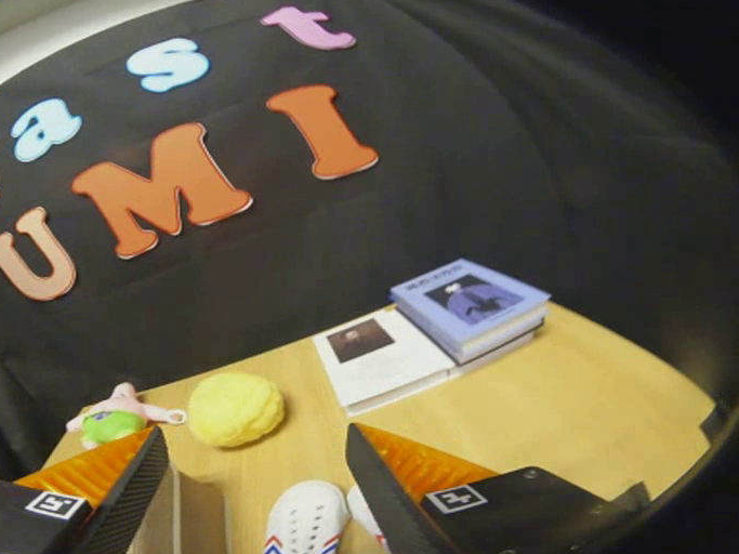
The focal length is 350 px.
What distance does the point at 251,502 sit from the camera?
345 millimetres

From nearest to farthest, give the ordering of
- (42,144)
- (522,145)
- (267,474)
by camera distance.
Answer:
(267,474), (42,144), (522,145)

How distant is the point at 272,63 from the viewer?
682mm

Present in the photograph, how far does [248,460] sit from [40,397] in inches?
35.73

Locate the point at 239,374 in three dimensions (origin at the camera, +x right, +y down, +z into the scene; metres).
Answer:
(-0.199, 0.178, 0.510)

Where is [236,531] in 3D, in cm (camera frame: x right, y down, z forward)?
(-12.9, 34.7, 29.4)

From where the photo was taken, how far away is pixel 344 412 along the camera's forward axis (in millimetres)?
501

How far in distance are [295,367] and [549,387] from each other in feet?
1.57

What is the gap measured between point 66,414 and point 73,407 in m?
0.05

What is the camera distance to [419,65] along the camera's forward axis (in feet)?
2.56

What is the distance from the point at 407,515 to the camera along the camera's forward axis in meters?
0.08

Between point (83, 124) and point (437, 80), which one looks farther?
point (437, 80)

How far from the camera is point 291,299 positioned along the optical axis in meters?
0.84

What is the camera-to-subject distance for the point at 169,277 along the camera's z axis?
29.31 inches

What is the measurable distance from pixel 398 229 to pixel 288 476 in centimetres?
66.7

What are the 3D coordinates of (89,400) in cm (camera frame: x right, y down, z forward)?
(-82.1, 43.0, 75.7)

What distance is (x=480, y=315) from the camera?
50.6 cm

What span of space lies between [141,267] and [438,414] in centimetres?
73.7

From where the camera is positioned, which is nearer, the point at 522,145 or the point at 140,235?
the point at 140,235

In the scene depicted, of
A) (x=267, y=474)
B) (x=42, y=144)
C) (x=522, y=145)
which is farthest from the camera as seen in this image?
(x=522, y=145)

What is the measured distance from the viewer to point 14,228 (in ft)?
1.88

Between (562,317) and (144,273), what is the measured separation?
2.993 feet
